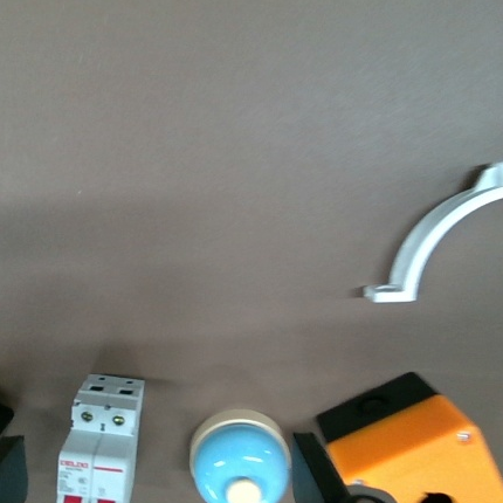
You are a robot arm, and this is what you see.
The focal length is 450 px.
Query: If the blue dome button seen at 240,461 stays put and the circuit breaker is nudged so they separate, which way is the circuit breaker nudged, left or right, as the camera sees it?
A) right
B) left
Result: B
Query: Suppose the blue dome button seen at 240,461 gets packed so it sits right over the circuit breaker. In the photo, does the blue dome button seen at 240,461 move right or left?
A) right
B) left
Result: B
